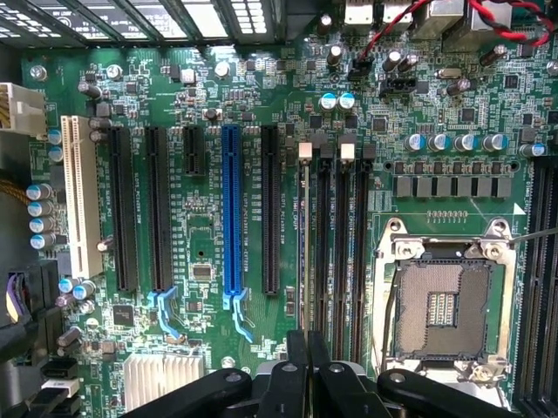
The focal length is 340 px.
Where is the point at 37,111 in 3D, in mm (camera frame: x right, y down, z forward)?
(-127, -54, 178)

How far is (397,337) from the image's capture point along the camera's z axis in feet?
0.635

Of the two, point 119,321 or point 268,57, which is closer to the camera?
point 268,57

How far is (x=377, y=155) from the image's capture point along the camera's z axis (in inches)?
7.23

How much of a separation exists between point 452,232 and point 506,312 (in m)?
0.056

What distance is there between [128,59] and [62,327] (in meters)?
0.159

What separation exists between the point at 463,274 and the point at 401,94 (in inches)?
4.08

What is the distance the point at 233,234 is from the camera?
18.6cm

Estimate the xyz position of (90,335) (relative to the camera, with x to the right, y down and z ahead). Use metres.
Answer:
(-0.112, 0.073, 0.203)

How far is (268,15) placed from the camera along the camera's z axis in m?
0.147

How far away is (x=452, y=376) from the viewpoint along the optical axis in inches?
7.53

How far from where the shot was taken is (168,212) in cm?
19.1

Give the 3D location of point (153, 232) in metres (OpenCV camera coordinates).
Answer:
(-0.068, 0.011, 0.185)

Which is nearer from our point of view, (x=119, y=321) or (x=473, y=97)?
(x=473, y=97)

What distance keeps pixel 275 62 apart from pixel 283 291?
0.410 feet

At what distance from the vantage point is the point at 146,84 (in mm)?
184

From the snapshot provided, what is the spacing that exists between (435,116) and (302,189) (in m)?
0.080

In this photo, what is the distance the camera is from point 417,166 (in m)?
0.183

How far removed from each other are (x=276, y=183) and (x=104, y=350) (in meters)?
0.144

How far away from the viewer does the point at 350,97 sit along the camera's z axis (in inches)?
6.76
